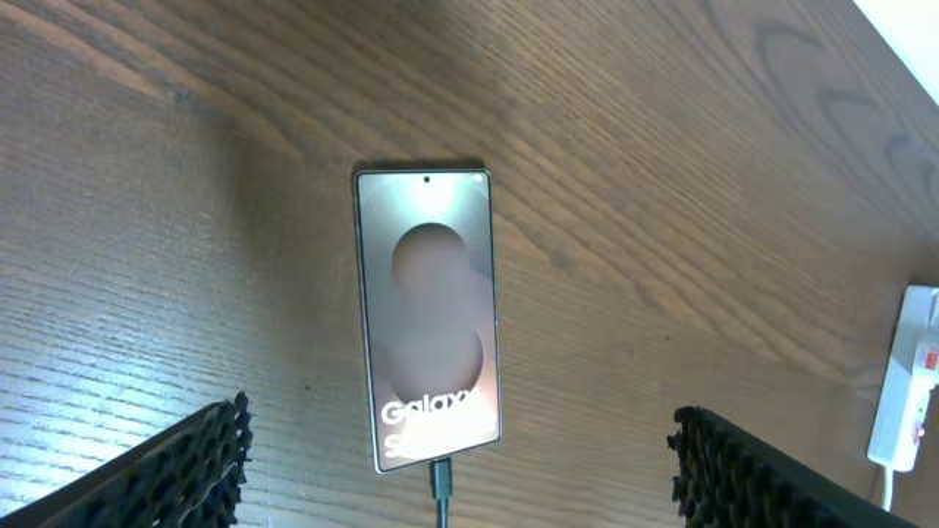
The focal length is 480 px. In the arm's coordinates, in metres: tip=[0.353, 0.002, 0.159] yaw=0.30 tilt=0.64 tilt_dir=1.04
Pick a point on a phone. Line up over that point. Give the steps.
Phone: pixel (421, 207)
Spot straight below the gripper: (313, 317)
Offset right in the picture ~ 0.054 m
Offset up in the picture ~ 0.057 m
Picture right, in the arm's axes = (cos(yaw), sin(yaw)) = (cos(0.30), sin(0.30)) = (0.955, 0.296)
Picture up, in the arm's axes = (-sin(yaw), cos(yaw)) = (-0.296, 0.955)
Move = offset right * picture right + offset up * picture up = 0.054 * (0.955, 0.296) + 0.057 * (-0.296, 0.955) = (0.035, 0.070) m
New position = tip + move = (0.353, 0.002) + (0.035, 0.070) = (0.388, 0.072) m
Distance to move = sqrt(0.035**2 + 0.070**2) = 0.078 m
Lined up already (within 0.02 m)? 0.078 >= 0.02, so no
